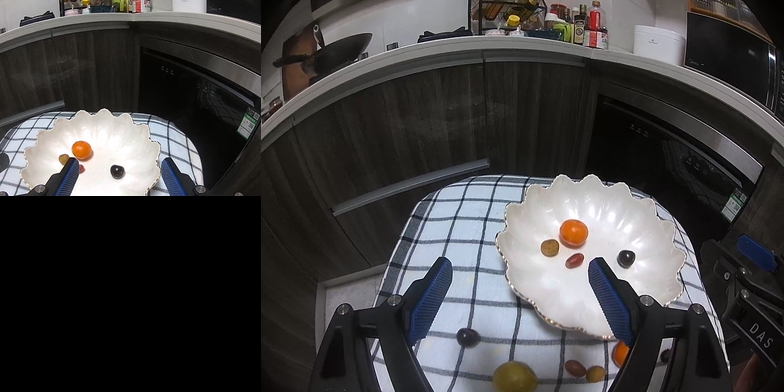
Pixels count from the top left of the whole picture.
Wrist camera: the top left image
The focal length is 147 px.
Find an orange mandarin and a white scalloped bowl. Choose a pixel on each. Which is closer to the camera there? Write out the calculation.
Orange mandarin: at (81, 150), depth ≈ 31.5 cm
White scalloped bowl: at (125, 127), depth ≈ 35.9 cm
Depths: 31.5 < 35.9
Closer to the camera: orange mandarin
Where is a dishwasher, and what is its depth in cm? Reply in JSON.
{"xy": [201, 98], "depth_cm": 43.0}
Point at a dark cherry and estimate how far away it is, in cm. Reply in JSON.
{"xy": [117, 171], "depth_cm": 28.2}
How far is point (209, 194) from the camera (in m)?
0.065
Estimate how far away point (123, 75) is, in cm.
74.8
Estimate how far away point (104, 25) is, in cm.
55.6
